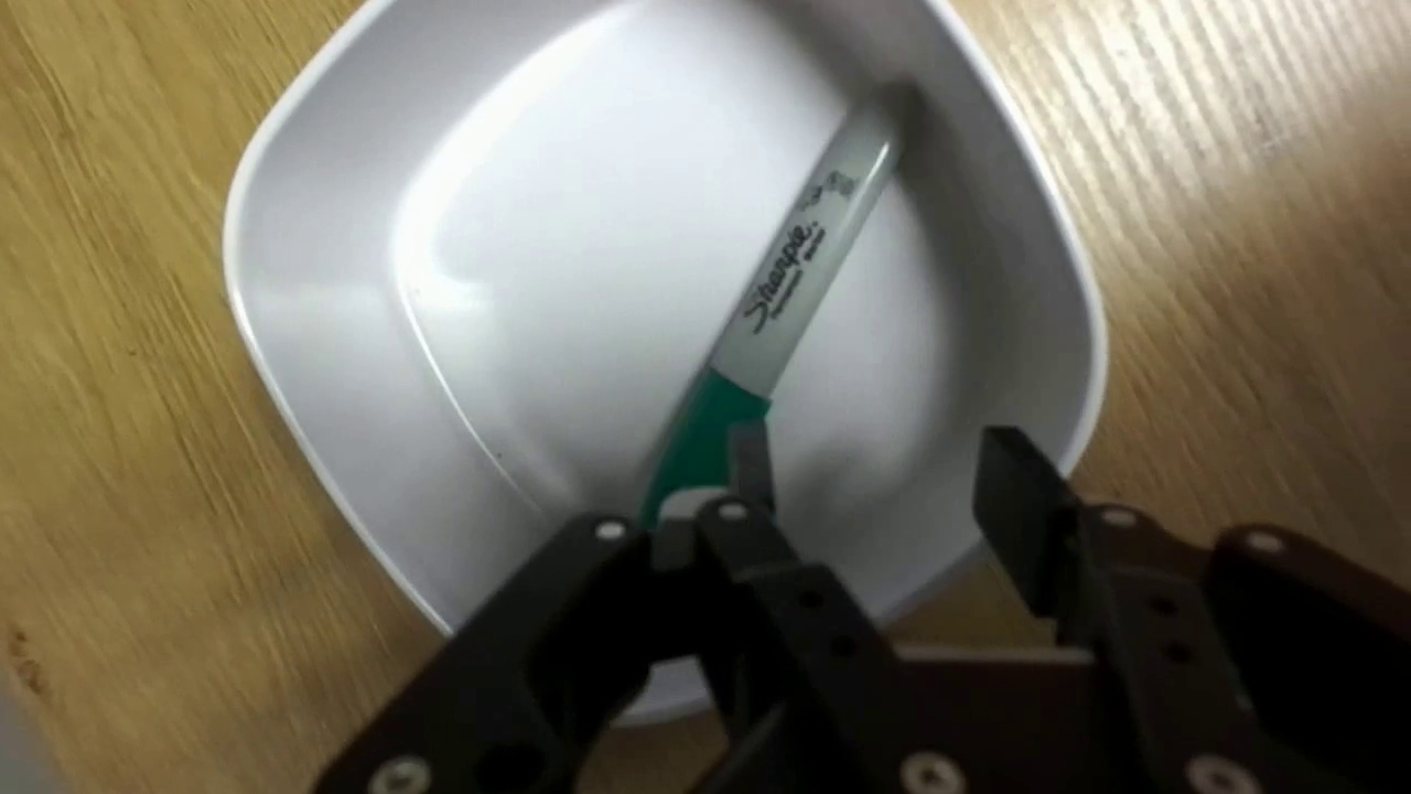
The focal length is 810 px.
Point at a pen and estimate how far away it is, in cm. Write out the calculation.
Pixel: (788, 281)
Edge pixels: (738, 301), (801, 338)
Span in pixels = sqrt((801 - 738)^2 + (338 - 301)^2) = 73 px
True span: about 2.1 cm
Distance = focal length * true span / span in pixels = 810 * 2.1 / 73 = 23.3 cm
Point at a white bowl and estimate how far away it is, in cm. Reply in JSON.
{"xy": [551, 254], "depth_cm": 24.1}
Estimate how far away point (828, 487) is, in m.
0.24
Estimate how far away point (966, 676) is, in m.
0.09
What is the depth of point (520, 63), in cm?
23.0
